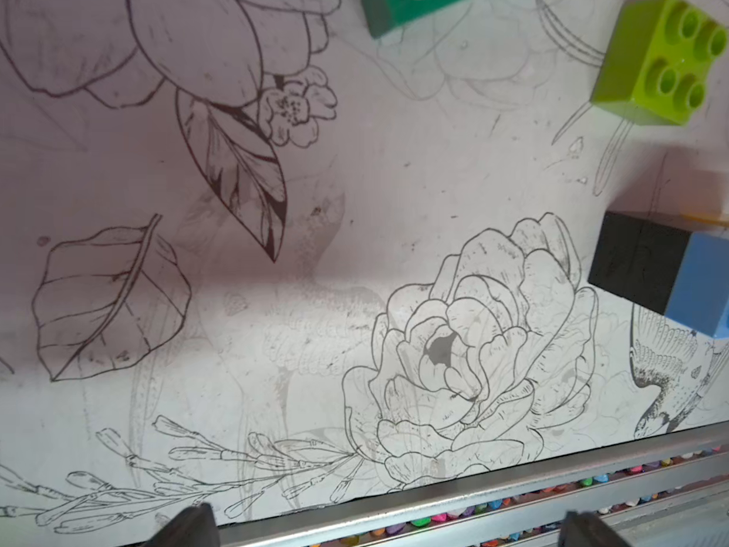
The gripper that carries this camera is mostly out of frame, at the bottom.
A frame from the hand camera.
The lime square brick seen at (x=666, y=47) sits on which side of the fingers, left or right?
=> right
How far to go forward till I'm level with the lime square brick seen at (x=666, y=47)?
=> 3.8 inches
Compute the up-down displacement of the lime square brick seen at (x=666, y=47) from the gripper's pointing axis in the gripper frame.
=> up by 4.0 inches
